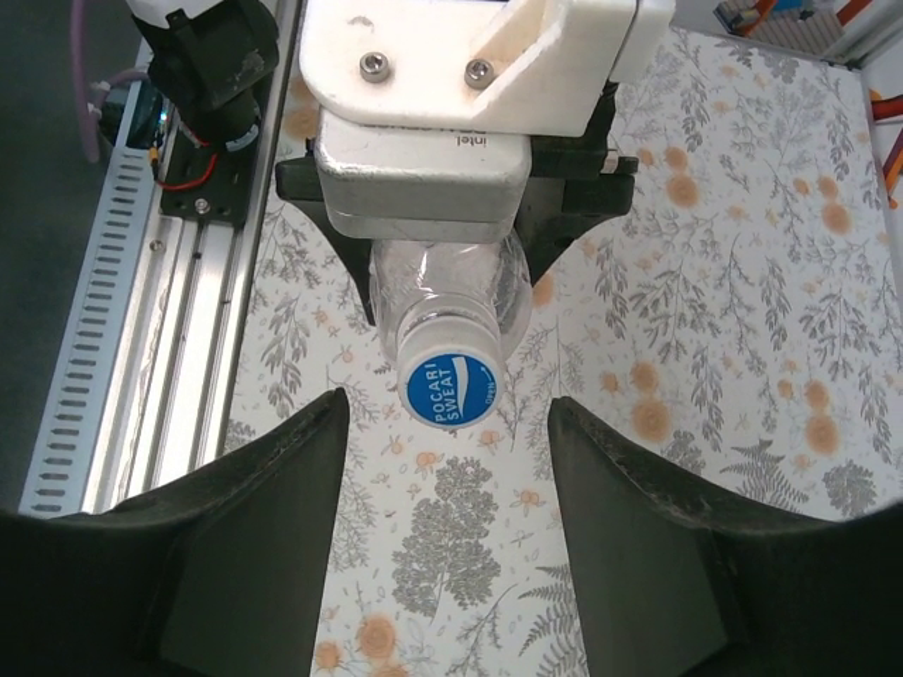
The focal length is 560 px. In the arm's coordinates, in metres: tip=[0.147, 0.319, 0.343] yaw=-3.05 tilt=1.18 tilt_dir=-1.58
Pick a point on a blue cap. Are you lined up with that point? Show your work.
Blue cap: at (452, 381)
Going straight down, the gripper lands at: (443, 410)
Offset right in the picture ≈ 0.001 m
Offset up in the picture ≈ 0.007 m
Picture right, in the arm's axes = (cos(yaw), sin(yaw)) = (cos(-3.05), sin(-3.05)) = (-0.996, -0.091)
Picture up, in the arm's axes = (-sin(yaw), cos(yaw)) = (0.091, -0.996)
Move = offset right × picture right + offset up × picture up = 0.001 × (-0.996, -0.091) + 0.007 × (0.091, -0.996) = (0.000, -0.007) m
New position = tip + move = (0.147, 0.319) + (0.000, -0.007) = (0.147, 0.312) m
Length of the move = √(0.000² + (-0.007)²) = 0.007 m
Lined up (within 0.02 m)? 0.007 < 0.02, so yes
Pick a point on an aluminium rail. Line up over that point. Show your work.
Aluminium rail: at (155, 282)
Going straight down, the gripper lands at: (443, 410)
Offset right in the picture ≈ -0.178 m
Offset up in the picture ≈ 0.154 m
Picture right, in the arm's axes = (cos(yaw), sin(yaw)) = (cos(-3.05), sin(-3.05)) = (-0.996, -0.091)
Picture up, in the arm's axes = (-sin(yaw), cos(yaw)) = (0.091, -0.996)
Move = offset right × picture right + offset up × picture up = -0.178 × (-0.996, -0.091) + 0.154 × (0.091, -0.996) = (0.191, -0.137) m
New position = tip + move = (0.147, 0.319) + (0.191, -0.137) = (0.338, 0.182) m
Length of the move = √(0.191² + (-0.137)²) = 0.235 m
Lined up before the move (within 0.02 m)? 0.235 ≥ 0.02, so no
